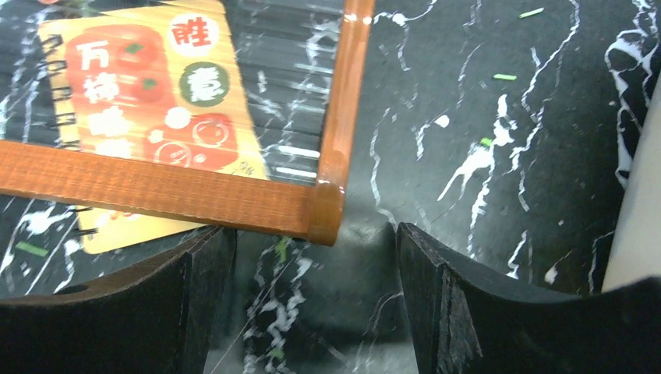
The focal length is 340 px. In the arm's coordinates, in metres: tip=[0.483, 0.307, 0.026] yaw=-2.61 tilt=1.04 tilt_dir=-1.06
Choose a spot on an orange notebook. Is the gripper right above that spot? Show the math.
Orange notebook: pixel (148, 101)
Spot straight below the gripper: (313, 230)
Error right in the picture ~ -0.075 m
Error up in the picture ~ 0.059 m
Picture right, in the arm's axes = (cos(yaw), sin(yaw)) = (cos(-2.61), sin(-2.61)) = (-0.862, -0.507)
Picture up, in the arm's axes = (-sin(yaw), cos(yaw)) = (0.507, -0.862)
Move = error right * picture right + error up * picture up = -0.075 * (-0.862, -0.507) + 0.059 * (0.507, -0.862) = (0.095, -0.013) m
New position = tip + move = (0.483, 0.307) + (0.095, -0.013) = (0.578, 0.294) m
Distance to move = sqrt(0.095**2 + (-0.013)**2) = 0.096 m
Lined up (within 0.02 m)? 0.096 >= 0.02, so no
